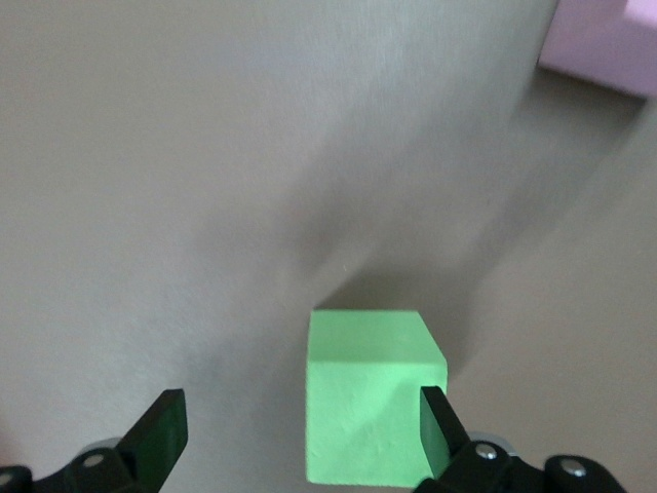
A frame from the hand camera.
With respect to the fingertips, the purple block seen at (601,41) shows up on the right side of the frame.
Best lateral move for the gripper to clear the green block seen at (371,358): left.
The vertical direction in the picture that takes the green block seen at (371,358) to the purple block seen at (601,41) is up.
